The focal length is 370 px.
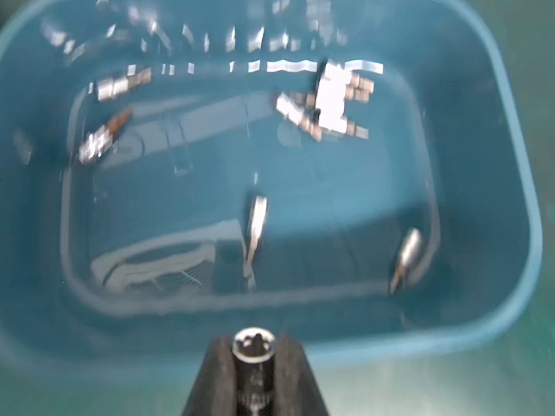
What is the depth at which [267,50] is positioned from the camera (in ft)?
0.702

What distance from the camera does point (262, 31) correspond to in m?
0.198

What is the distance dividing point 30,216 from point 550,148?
0.306 m

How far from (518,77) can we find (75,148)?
0.931ft

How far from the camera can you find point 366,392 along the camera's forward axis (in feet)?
0.712

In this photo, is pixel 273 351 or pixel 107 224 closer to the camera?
pixel 273 351

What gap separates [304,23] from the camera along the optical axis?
0.645 ft

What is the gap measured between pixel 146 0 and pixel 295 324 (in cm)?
17.2

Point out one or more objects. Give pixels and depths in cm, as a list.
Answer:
- storage box [485,129]: 18.5 cm

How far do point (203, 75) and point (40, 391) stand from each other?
180 mm

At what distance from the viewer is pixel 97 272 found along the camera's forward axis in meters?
0.200

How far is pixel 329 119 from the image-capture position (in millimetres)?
220

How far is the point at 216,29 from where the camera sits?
0.192 meters

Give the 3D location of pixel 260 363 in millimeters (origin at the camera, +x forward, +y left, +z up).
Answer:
(88, 4, -32)

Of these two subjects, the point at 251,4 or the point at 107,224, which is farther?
the point at 107,224

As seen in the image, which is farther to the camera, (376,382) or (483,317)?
(376,382)

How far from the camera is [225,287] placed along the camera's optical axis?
209 mm

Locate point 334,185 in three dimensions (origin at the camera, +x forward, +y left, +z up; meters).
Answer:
(0.223, -0.033, 0.014)
